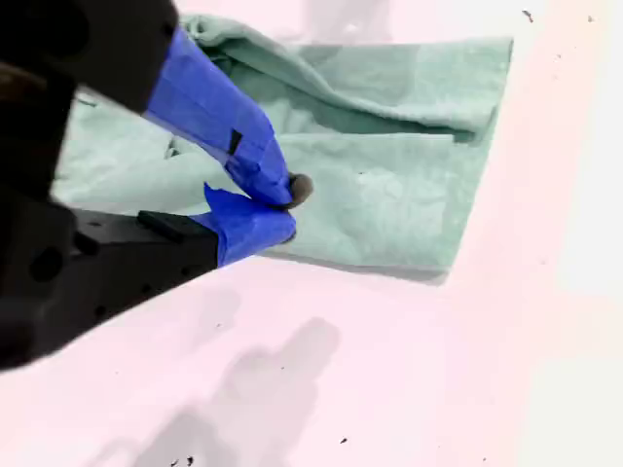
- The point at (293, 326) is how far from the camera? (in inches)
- 8in.
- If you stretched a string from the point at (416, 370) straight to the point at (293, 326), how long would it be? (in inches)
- 2in.
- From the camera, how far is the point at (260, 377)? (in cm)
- 19cm.
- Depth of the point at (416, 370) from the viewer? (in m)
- 0.17m.
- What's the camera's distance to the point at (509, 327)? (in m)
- 0.17m.
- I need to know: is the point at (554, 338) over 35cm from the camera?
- No.
